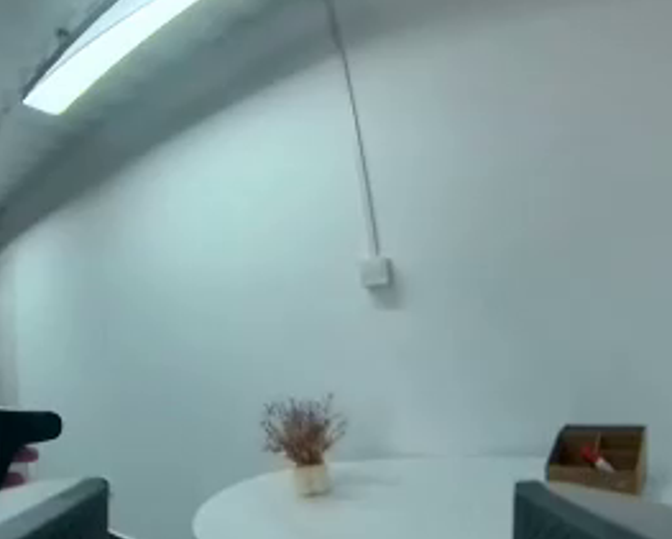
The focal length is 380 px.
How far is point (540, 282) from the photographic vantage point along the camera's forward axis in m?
1.034

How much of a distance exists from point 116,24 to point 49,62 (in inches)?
15.20

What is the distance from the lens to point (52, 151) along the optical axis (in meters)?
2.291

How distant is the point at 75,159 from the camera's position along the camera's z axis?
7.213 ft

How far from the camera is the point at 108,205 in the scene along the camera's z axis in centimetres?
194.9

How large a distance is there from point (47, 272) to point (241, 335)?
1844 mm

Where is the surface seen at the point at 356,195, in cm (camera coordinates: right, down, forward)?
(7.1, -25.2, 130.1)

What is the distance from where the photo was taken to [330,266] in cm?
131.7

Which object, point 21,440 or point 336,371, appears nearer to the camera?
point 21,440

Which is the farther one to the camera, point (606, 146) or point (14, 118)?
point (14, 118)

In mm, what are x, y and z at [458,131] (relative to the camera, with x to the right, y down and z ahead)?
(389, -434, 1169)

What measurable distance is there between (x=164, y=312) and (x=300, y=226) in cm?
80.0

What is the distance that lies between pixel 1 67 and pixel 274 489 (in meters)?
2.275

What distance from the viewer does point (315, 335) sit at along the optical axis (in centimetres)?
132.0

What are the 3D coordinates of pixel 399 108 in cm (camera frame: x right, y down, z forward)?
(22.1, -54.4, 125.9)

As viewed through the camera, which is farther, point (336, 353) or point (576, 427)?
point (336, 353)

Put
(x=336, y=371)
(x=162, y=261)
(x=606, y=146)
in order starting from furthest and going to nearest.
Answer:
(x=162, y=261)
(x=336, y=371)
(x=606, y=146)

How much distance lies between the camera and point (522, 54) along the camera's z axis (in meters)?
1.096

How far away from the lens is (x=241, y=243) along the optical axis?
4.895ft

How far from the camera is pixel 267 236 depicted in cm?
144.5

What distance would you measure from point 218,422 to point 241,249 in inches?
28.82

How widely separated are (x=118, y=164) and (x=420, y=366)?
6.233 ft

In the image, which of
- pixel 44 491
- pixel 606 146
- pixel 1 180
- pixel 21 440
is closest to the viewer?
pixel 44 491
